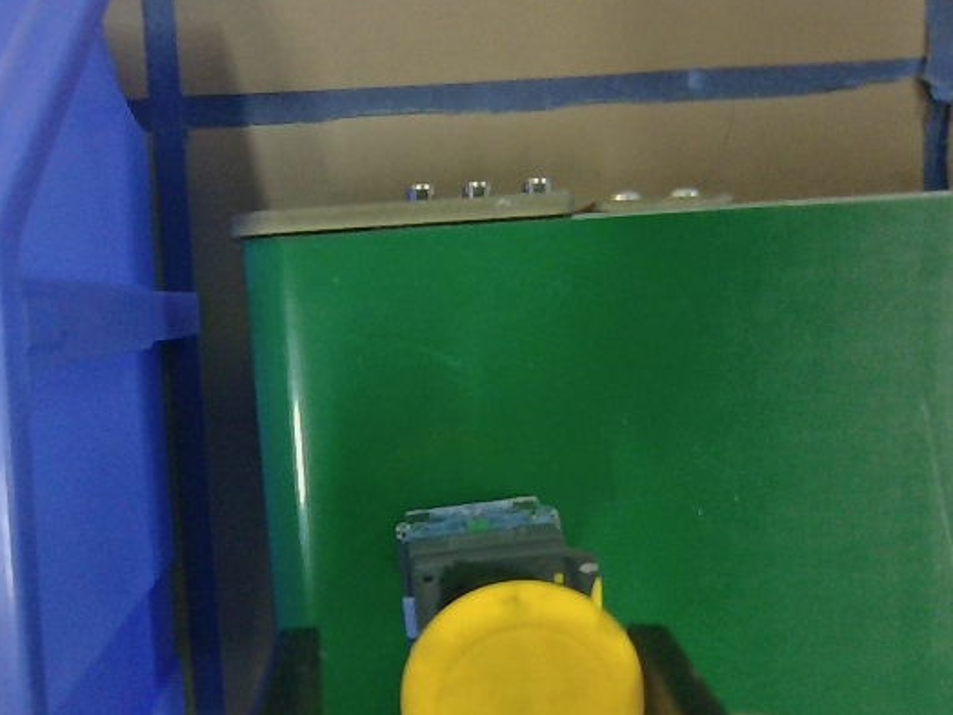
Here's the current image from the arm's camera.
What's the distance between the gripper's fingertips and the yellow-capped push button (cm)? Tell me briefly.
The Euclidean distance from the gripper fingertips to the yellow-capped push button is 2.1 centimetres.
